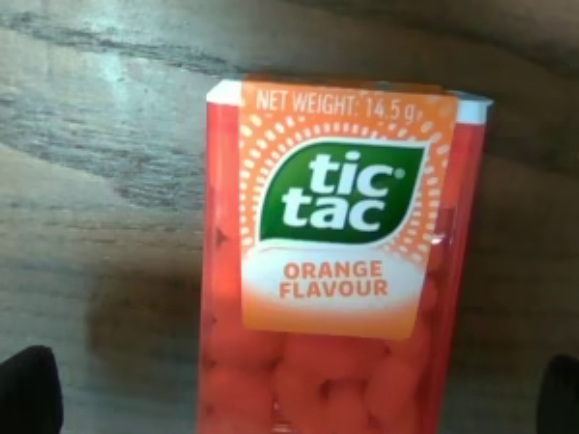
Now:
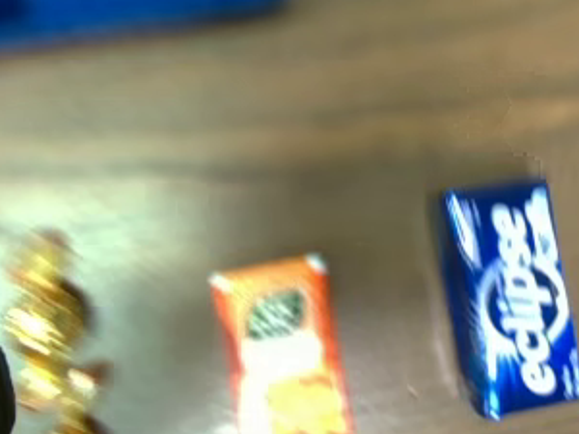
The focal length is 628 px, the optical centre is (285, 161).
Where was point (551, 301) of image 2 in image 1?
out of view
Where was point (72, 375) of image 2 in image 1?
out of view
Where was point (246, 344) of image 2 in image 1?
out of view
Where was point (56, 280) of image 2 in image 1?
out of view
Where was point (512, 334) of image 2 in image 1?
out of view
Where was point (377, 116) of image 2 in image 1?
out of view
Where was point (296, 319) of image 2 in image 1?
out of view
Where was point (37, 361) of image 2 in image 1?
out of view
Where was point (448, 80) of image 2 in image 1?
out of view
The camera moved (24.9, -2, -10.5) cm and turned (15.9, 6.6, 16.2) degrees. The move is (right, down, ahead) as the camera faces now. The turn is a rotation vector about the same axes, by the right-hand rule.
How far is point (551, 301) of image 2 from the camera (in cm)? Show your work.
In image 1: out of view, so can't triangulate
Depth ≈ 21.5 cm
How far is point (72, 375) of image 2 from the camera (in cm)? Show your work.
In image 1: out of view, so can't triangulate
Depth ≈ 21.7 cm
